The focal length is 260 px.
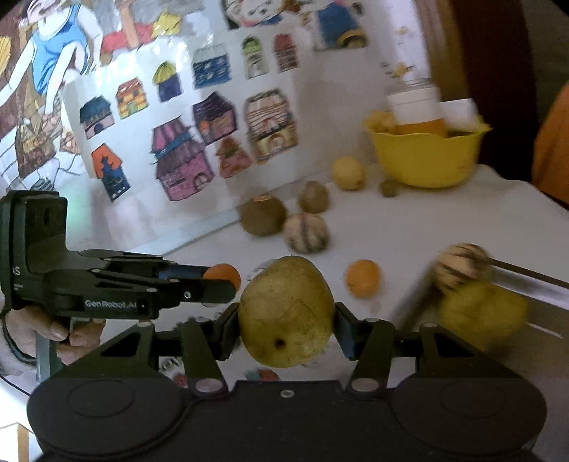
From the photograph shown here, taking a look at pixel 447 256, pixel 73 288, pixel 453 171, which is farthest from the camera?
pixel 453 171

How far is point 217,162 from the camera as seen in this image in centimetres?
35.1

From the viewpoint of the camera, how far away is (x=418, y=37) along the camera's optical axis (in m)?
0.34

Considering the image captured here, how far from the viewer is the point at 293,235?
30.3 cm

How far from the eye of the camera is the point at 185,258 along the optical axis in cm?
37.0

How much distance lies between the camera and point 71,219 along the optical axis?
0.29 m

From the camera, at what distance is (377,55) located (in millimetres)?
386

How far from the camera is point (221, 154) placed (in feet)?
1.14

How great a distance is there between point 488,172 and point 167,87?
0.53m

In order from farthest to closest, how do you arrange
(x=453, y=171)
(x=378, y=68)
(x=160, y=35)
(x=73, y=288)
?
(x=378, y=68) > (x=453, y=171) > (x=160, y=35) > (x=73, y=288)

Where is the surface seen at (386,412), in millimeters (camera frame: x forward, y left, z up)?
(45, -21, -35)

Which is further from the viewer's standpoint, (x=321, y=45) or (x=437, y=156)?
(x=321, y=45)

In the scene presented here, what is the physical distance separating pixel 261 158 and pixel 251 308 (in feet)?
1.01

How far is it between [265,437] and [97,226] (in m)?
0.40

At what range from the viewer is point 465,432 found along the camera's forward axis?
3.4 cm

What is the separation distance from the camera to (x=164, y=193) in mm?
341

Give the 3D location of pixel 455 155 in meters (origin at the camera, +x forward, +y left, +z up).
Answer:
(0.298, -0.231, 0.125)

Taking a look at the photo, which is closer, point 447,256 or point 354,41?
point 447,256

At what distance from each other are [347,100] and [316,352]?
1.417ft

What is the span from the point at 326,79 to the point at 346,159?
142mm

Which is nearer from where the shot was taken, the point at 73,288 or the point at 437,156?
the point at 73,288

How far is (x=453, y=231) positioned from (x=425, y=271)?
84mm

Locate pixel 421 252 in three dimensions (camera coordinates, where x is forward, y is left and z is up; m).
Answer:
(0.271, -0.149, -0.007)
